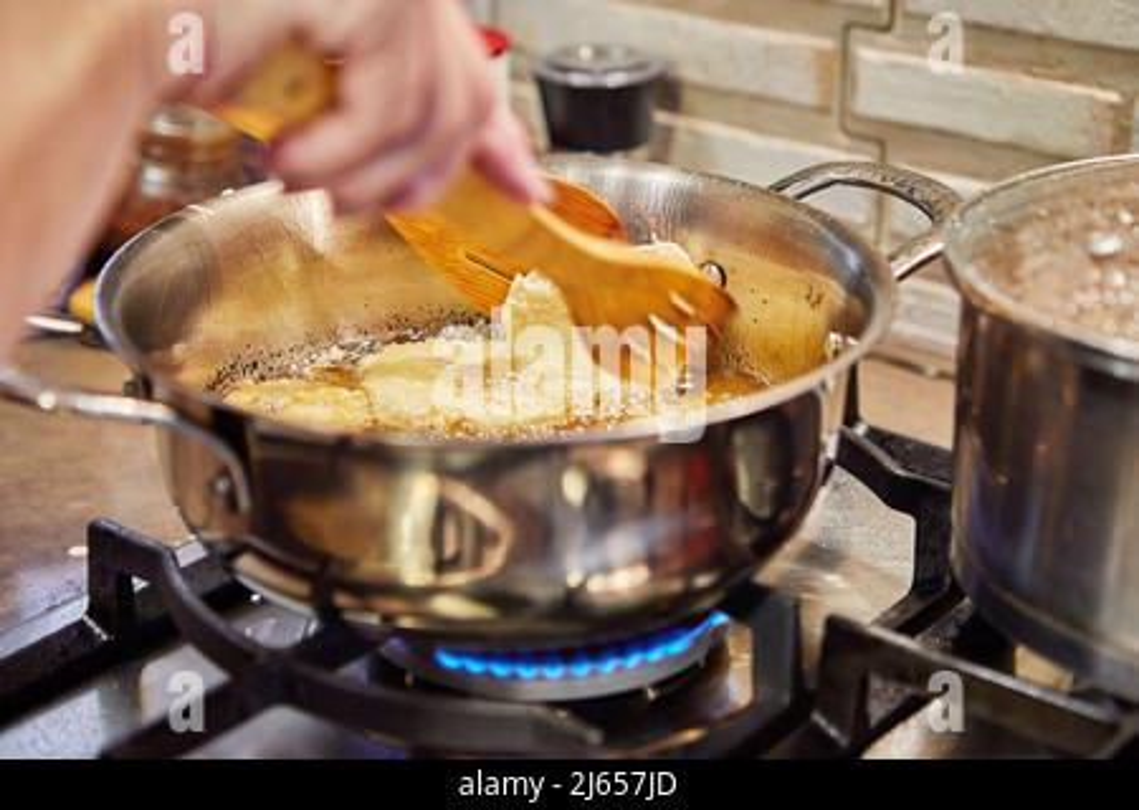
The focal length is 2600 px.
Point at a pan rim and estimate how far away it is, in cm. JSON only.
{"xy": [560, 436], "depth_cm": 79.4}
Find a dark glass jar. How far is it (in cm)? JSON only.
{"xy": [598, 97], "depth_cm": 117.2}
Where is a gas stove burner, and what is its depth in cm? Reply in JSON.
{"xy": [560, 664], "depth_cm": 84.4}
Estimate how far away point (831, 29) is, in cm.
114.4
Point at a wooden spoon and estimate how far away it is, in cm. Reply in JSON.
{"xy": [504, 226], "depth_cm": 85.6}
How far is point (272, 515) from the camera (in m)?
0.802
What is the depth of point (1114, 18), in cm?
104.9
